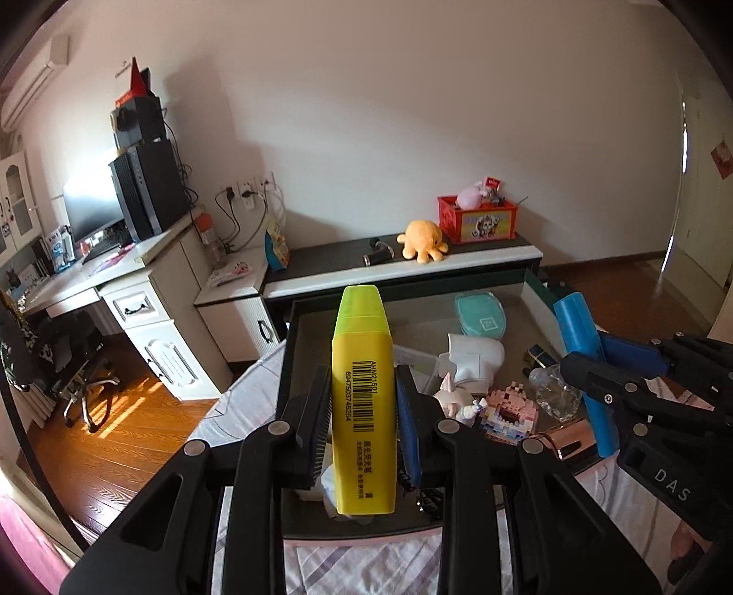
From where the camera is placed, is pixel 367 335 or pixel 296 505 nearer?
pixel 367 335

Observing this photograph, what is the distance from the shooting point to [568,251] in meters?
1.487

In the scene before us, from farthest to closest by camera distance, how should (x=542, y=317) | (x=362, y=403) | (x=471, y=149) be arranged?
(x=471, y=149)
(x=542, y=317)
(x=362, y=403)

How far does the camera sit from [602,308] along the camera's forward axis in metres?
1.236

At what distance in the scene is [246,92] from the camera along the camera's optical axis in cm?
88.3

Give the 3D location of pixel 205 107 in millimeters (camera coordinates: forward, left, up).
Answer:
(881, 675, 848)

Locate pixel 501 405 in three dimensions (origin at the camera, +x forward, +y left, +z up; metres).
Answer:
(0.201, -0.117, -0.086)

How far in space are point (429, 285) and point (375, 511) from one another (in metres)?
0.251

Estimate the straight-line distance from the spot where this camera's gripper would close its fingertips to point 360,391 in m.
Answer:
0.031

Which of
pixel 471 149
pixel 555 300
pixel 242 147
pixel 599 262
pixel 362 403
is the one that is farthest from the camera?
pixel 599 262

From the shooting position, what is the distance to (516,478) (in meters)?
0.057

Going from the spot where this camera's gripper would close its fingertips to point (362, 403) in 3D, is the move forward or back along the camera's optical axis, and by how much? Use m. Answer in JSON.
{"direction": "back", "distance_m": 0.033}

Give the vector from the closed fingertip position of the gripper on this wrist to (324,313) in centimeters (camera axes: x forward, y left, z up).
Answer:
(17.7, 3.9, 2.1)

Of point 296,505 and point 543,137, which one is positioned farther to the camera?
point 543,137

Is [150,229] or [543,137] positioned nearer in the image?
[150,229]

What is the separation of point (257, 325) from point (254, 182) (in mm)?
631

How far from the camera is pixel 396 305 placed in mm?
311

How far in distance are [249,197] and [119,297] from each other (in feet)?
2.302

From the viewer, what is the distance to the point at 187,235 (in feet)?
3.228

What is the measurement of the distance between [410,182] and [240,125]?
31.82 inches

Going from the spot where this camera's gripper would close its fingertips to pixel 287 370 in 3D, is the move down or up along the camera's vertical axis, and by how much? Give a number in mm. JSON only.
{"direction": "down", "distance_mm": 25}

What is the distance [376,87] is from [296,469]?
1295mm

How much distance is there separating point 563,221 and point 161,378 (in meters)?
2.342

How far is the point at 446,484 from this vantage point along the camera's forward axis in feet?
0.199

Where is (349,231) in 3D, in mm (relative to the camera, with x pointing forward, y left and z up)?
(1305, 51, 328)

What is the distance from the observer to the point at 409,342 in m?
0.304

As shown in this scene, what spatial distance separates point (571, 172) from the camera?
1.181 m
